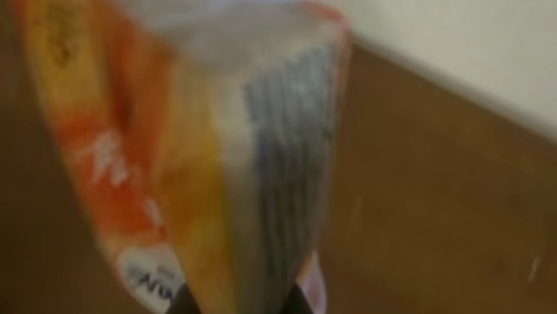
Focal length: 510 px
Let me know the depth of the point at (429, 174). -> 364 millimeters
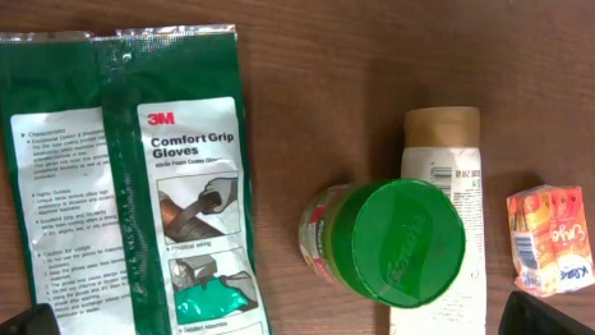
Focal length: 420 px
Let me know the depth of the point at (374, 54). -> 314 millimeters
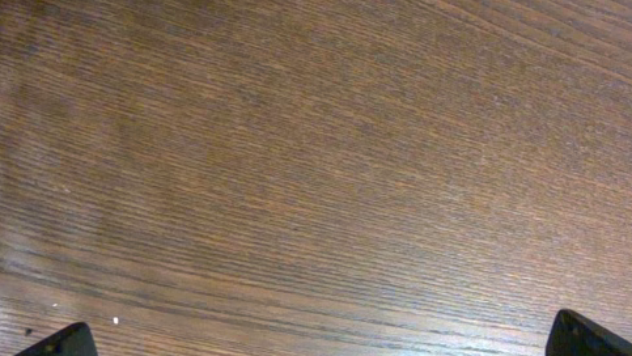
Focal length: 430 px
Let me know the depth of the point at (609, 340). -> 77 millimeters
